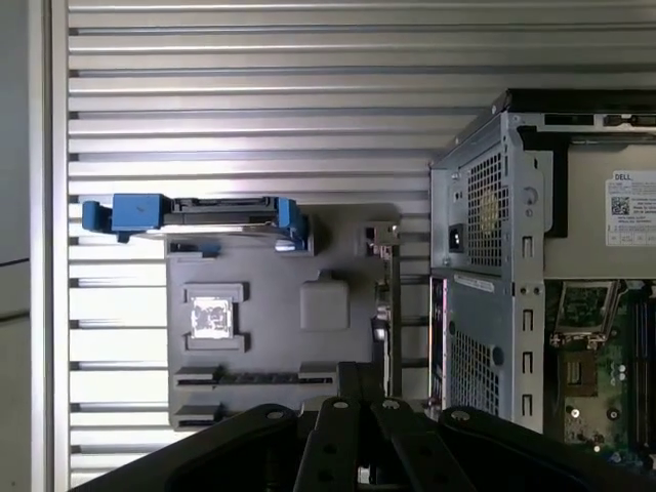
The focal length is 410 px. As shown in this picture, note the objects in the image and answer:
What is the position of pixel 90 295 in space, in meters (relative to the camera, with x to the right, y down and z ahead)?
(-0.225, 0.043, 0.380)

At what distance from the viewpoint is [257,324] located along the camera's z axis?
37.2 centimetres

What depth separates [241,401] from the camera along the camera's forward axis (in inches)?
14.60

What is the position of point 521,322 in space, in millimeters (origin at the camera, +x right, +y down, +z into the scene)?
(100, 37, 208)

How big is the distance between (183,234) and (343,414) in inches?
6.76

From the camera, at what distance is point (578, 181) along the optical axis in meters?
0.224

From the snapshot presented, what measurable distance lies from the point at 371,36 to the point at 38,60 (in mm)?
315

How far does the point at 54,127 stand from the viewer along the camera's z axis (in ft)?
1.249

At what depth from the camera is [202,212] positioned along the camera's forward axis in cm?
22.7

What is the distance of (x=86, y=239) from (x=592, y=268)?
41.0 centimetres

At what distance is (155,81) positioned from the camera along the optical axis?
0.382 m

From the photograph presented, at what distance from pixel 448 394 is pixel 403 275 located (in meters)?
0.112

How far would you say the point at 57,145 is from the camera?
381 mm

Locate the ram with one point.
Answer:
(392, 306)

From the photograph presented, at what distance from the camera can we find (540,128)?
0.214m
